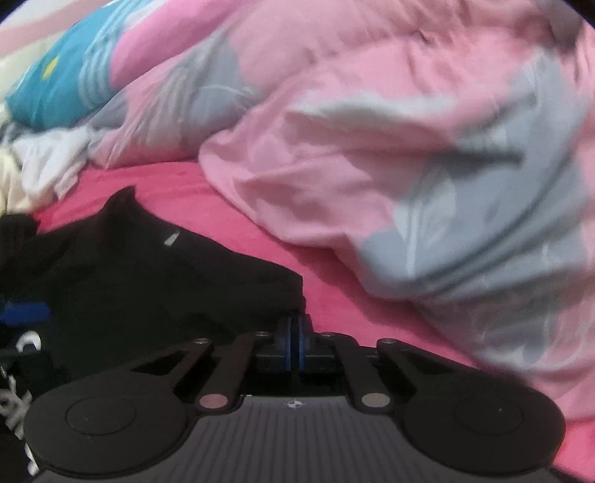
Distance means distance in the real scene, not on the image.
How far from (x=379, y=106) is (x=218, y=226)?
16.0 centimetres

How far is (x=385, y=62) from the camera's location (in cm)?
21.2

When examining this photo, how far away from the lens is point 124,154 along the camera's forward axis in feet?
1.02

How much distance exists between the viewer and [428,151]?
5.70 inches

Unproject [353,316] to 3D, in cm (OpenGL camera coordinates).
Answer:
(3.6, -3.8, -16.8)

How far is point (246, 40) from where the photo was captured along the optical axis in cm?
24.0

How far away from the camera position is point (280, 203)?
0.713 feet

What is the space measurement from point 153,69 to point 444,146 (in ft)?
1.34

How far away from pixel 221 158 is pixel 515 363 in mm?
329

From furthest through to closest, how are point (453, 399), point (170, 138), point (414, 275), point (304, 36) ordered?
point (170, 138)
point (304, 36)
point (414, 275)
point (453, 399)

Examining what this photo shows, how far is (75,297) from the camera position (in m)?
0.17

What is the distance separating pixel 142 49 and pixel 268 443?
48.8 cm

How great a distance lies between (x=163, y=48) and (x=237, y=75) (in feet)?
0.60

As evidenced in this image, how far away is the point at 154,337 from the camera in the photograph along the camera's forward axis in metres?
0.15

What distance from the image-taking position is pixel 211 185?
0.28m

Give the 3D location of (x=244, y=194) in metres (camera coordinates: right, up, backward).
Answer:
(-0.049, 0.058, -0.254)

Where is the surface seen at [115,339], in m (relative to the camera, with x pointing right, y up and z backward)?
(-0.118, -0.055, -0.147)

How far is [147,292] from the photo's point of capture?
17.0cm

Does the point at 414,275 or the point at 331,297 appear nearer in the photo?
the point at 414,275

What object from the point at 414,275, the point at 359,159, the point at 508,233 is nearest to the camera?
the point at 508,233

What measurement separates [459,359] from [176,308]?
17.9 cm

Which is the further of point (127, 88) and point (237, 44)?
point (127, 88)

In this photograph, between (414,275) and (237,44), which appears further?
(237,44)
